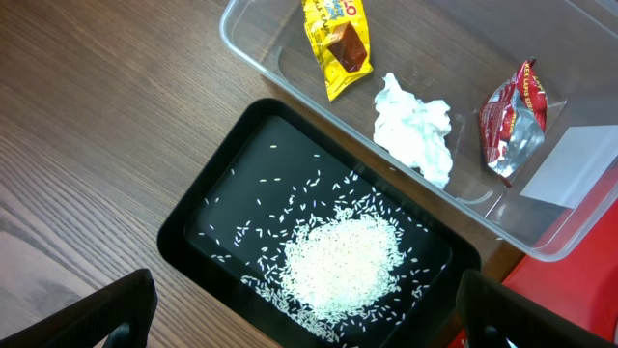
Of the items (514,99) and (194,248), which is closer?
(514,99)

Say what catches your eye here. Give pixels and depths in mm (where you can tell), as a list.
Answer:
- yellow wrapper [337, 39]: 281 mm
- crumpled tissue [415, 126]: 295 mm
- black tray [193, 209]: 332 mm
- red wrapper [511, 122]: 279 mm
- clear tub [280, 72]

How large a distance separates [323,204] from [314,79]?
13.1 centimetres

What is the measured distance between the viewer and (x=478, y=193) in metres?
0.33

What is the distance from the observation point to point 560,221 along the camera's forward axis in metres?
0.25

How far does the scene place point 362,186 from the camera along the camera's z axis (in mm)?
329

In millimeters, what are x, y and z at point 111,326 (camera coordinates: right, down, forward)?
(-48, 36, 75)

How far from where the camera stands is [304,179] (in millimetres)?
331

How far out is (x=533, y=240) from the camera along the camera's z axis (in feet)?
0.86

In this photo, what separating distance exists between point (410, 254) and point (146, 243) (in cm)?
28.5

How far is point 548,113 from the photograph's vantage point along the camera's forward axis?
1.069 feet

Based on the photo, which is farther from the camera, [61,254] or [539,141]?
[61,254]

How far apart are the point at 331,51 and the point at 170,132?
188mm

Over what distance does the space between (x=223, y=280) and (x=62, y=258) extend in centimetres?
18.1

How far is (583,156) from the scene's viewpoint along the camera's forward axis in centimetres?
27.2

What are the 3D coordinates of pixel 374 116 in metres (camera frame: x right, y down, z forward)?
(0.067, -0.061, 0.329)

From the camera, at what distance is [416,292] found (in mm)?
334
